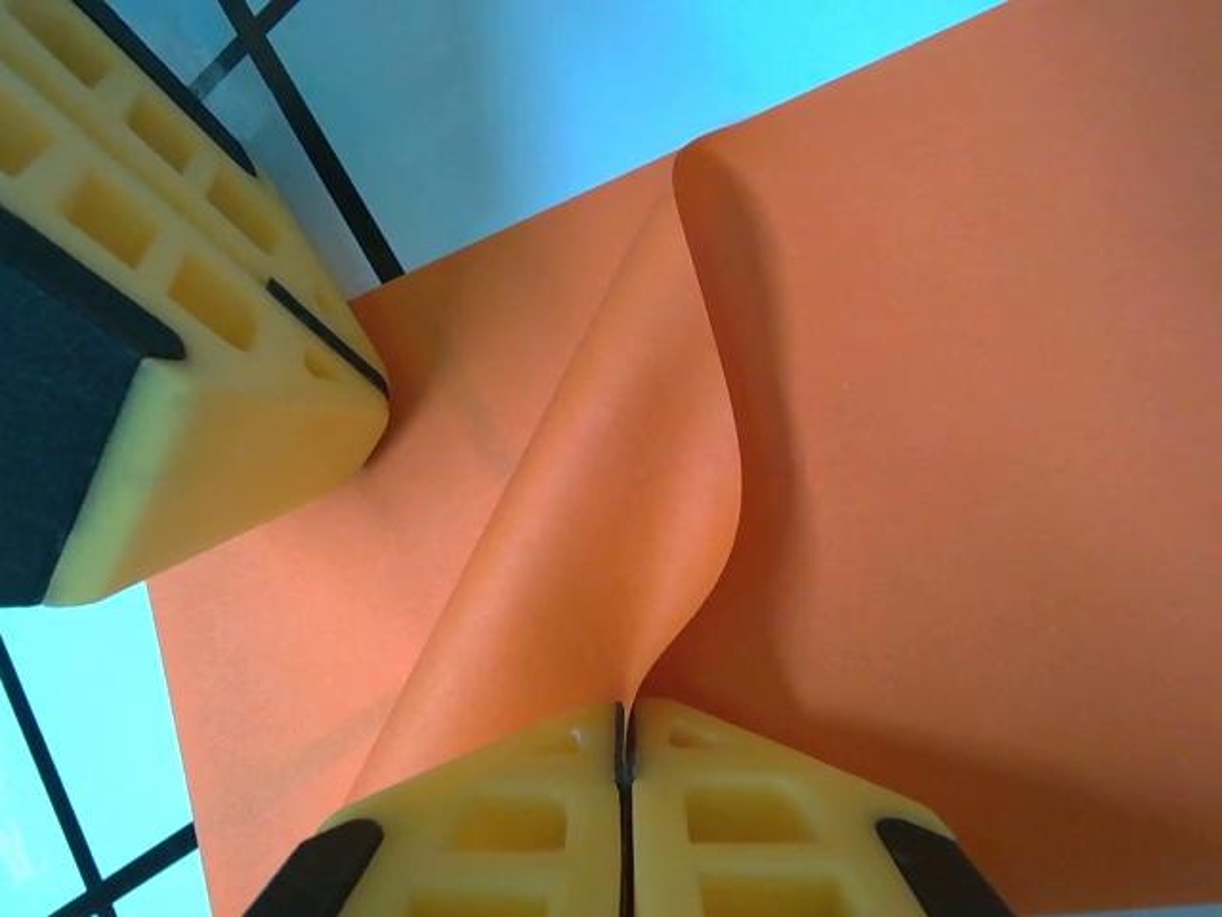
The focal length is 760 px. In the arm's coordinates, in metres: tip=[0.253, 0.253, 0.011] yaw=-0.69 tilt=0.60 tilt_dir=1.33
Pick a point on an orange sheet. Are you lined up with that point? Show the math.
Orange sheet: pixel (842, 396)
Going straight down, the gripper lands at: (631, 740)
Error right in the image ≈ 0.027 m
Error up in the image ≈ 0.041 m
Image right, in the arm's axes = (cos(yaw), sin(yaw)) = (cos(-0.69), sin(-0.69)) = (0.771, -0.637)
Image up, in the arm's axes = (-sin(yaw), cos(yaw)) = (0.637, 0.771)
Move = error right × image right + error up × image up = 0.027 × (0.771, -0.637) + 0.041 × (0.637, 0.771) = (0.047, 0.014) m
Goal = tip + move = (0.253, 0.253) + (0.047, 0.014) = (0.300, 0.267) m
Distance to move = √(0.047² + 0.014²) = 0.049 m
Lined up (within 0.02 m)? 0.049 ≥ 0.02, so no
